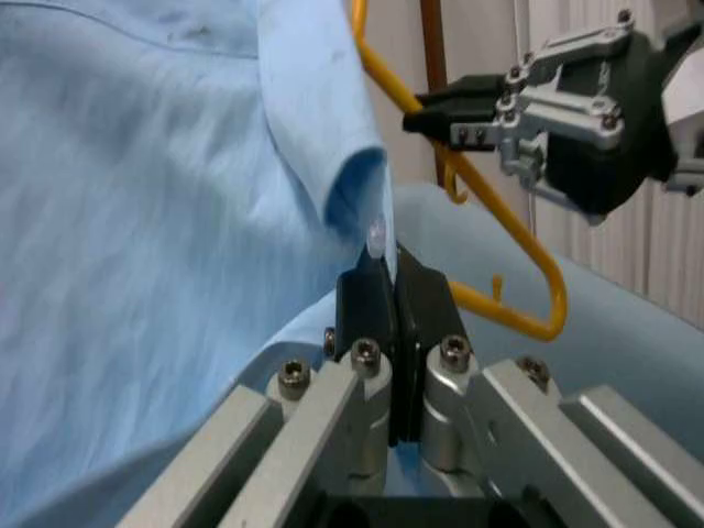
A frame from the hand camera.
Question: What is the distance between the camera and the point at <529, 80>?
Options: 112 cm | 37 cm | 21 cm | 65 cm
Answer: 21 cm

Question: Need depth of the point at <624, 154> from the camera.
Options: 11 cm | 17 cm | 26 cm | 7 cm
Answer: 17 cm

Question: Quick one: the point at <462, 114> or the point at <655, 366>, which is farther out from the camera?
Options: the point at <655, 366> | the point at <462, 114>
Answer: the point at <655, 366>

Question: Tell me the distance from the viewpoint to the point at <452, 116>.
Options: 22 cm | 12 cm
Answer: 22 cm

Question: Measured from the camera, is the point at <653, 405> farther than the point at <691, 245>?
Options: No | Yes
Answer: No

